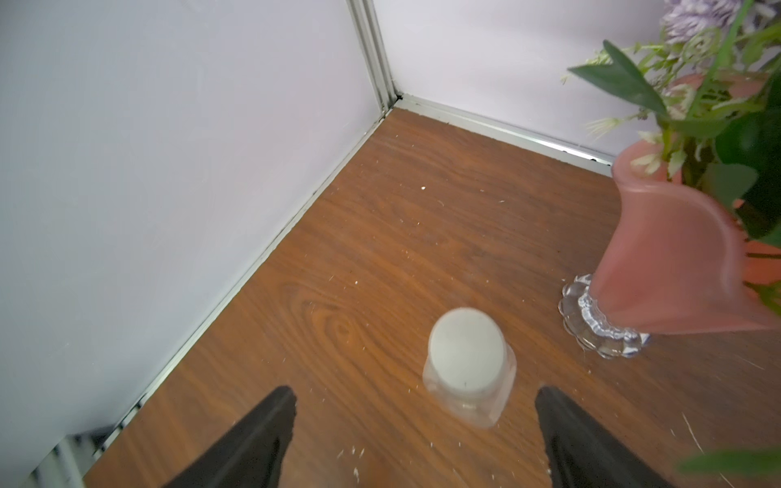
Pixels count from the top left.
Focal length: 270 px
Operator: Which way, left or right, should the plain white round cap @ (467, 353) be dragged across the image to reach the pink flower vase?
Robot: right
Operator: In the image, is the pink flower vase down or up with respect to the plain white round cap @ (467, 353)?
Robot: up
